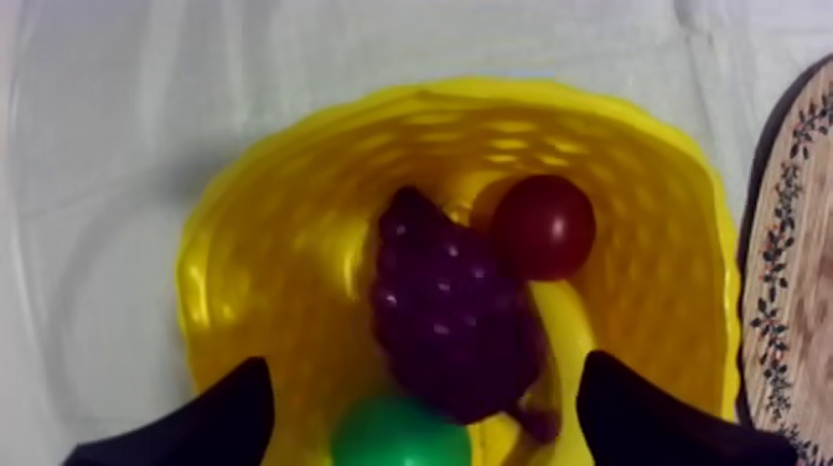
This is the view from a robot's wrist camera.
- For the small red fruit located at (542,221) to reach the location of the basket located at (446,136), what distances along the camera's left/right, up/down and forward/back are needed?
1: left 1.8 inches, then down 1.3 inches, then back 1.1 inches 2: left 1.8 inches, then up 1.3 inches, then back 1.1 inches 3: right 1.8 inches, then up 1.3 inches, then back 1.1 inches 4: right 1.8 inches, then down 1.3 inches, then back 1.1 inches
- 2
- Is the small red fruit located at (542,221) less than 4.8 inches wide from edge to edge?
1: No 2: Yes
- 2
